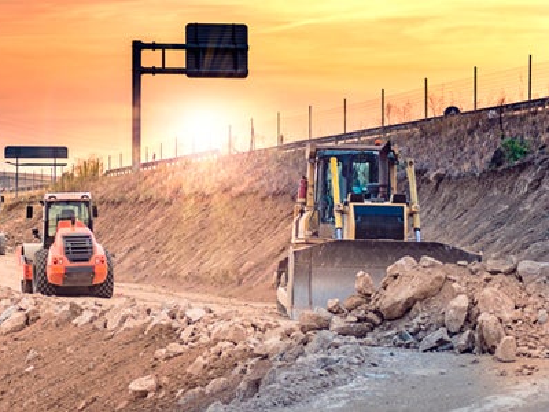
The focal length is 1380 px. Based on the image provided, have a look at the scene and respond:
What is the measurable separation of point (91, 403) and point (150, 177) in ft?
172

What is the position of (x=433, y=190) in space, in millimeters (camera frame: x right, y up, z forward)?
(4604, 459, 40170)

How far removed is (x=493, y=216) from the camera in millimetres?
35884

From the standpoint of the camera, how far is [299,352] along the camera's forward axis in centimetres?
1725

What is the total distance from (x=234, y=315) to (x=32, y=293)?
12.6 meters

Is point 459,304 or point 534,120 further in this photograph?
point 534,120

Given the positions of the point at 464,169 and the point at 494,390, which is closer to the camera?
the point at 494,390

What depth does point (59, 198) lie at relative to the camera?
113 ft

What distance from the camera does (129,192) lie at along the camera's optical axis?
71.4m

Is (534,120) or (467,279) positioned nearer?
(467,279)

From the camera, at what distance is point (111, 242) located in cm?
6307

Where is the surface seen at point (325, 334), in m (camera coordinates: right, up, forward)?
(0.66, -1.64, 17.60)

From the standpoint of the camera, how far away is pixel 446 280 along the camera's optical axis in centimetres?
1857

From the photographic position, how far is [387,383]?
52.3 ft

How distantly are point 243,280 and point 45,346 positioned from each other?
19.0 m

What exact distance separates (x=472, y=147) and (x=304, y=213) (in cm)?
1549

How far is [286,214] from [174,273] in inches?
209

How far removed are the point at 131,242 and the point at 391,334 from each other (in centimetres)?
4354

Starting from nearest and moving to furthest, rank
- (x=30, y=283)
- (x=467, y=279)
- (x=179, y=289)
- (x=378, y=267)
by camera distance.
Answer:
1. (x=467, y=279)
2. (x=378, y=267)
3. (x=30, y=283)
4. (x=179, y=289)

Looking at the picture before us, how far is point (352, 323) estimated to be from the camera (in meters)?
18.3

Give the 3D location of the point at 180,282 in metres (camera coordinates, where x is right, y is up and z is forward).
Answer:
(-3.33, -2.70, 48.77)

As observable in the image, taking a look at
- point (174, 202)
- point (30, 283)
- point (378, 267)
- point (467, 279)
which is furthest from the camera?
point (174, 202)

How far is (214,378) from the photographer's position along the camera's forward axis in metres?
17.8
